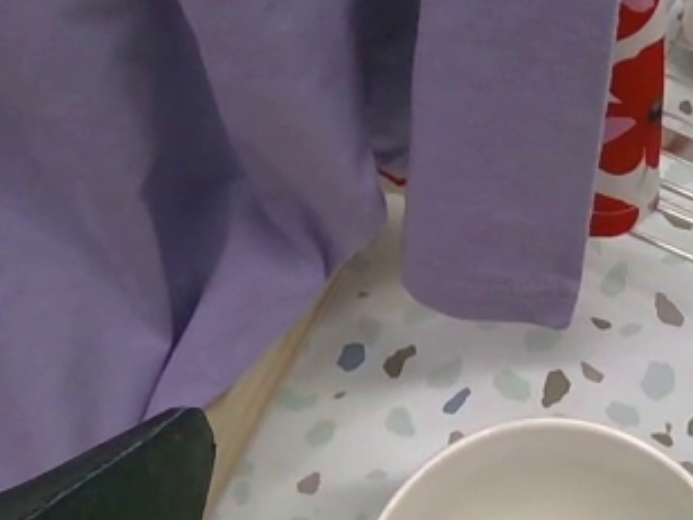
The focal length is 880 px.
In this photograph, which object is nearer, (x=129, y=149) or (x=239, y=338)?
(x=129, y=149)

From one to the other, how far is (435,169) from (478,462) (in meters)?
0.091

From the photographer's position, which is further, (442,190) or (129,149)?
(129,149)

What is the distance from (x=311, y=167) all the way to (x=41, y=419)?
140 mm

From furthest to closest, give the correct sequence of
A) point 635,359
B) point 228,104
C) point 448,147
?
point 635,359, point 228,104, point 448,147

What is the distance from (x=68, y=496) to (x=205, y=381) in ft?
0.764

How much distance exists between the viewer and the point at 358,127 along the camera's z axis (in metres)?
0.274

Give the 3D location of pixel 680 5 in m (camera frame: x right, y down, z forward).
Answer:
(0.218, -0.168, 0.551)

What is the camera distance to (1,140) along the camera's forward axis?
30.3 cm

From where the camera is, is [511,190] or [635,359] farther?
[635,359]

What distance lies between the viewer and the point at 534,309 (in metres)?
0.287

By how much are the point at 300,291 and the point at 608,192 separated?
123 millimetres

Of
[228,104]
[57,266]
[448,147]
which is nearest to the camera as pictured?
[448,147]

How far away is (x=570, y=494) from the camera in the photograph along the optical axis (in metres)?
0.277

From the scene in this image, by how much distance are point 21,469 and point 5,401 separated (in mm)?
26

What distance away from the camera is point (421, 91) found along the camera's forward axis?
245mm

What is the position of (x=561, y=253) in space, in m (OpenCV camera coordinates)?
(0.066, -0.002, 0.265)

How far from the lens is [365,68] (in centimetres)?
27.0

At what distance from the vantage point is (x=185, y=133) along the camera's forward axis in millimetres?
311

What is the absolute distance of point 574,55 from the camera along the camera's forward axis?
0.206 m

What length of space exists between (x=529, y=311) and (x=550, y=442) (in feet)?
0.150

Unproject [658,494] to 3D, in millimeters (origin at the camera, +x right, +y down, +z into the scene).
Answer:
(96, 72, 257)

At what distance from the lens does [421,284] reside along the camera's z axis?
300mm
